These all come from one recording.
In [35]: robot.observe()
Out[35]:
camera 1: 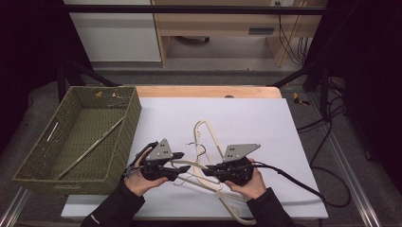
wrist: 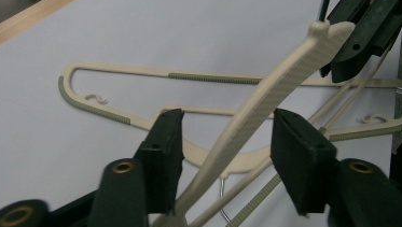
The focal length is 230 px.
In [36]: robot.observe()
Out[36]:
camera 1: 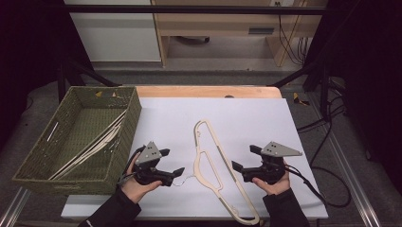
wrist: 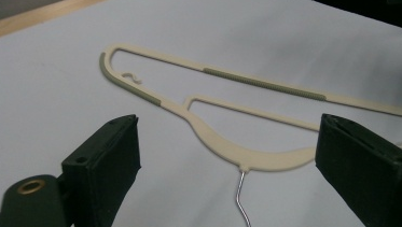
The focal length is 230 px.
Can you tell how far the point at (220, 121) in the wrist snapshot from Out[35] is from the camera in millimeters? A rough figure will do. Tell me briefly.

I'd estimate 246 mm.

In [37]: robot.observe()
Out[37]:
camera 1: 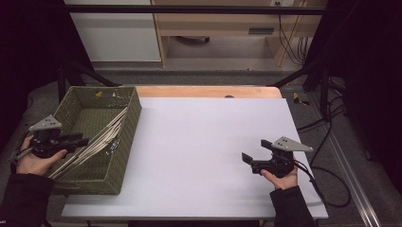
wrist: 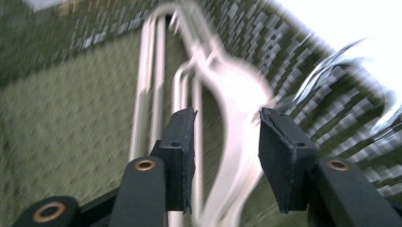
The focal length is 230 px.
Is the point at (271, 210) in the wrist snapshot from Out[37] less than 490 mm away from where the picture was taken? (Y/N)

Y

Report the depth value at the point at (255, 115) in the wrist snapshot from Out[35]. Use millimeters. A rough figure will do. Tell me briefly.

90 mm, roughly.

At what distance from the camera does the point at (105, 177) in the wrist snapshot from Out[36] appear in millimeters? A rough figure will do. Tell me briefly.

Roughly 70 mm from the viewpoint.

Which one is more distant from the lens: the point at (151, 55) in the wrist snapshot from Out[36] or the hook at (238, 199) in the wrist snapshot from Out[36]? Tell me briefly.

The point at (151, 55) in the wrist snapshot from Out[36] is further away.

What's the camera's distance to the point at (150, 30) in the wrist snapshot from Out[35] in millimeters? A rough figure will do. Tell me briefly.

Its depth is about 346 mm.

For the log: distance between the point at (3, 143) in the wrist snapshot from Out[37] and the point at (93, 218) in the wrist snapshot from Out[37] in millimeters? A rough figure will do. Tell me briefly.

Estimated: 240 mm.

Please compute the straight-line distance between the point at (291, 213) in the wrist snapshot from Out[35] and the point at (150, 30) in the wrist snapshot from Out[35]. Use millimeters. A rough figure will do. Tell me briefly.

Just about 297 mm.

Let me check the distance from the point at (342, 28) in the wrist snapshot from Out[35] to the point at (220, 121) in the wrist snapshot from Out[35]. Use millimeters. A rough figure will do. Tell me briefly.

approx 153 mm

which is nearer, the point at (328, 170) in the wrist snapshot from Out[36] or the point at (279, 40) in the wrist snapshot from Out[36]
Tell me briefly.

The point at (328, 170) in the wrist snapshot from Out[36] is closer to the camera.

